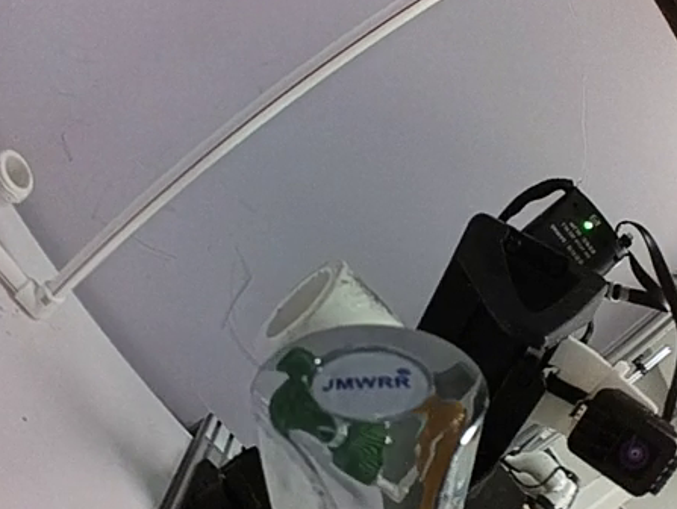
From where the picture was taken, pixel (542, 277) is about 20.3 cm away.
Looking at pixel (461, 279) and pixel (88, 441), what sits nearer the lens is pixel (461, 279).
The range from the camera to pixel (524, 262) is 20.8 cm.
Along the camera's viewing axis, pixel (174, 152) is 67.1 cm out.
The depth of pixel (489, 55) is 64.5 cm.
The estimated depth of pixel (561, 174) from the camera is 67.5 cm.
